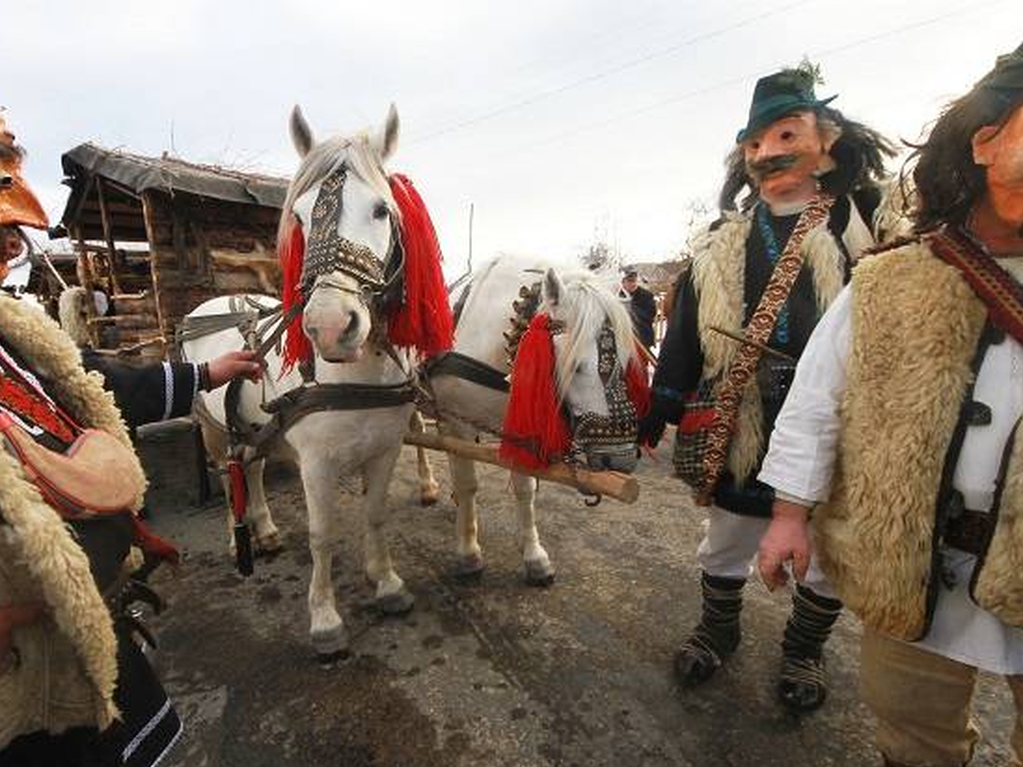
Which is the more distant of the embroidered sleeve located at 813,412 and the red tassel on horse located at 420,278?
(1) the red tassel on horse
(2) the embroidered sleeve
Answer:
1
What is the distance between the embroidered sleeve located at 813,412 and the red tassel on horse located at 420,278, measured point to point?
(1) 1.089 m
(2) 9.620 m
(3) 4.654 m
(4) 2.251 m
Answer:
1
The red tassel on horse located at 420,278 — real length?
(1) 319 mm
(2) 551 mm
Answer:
2
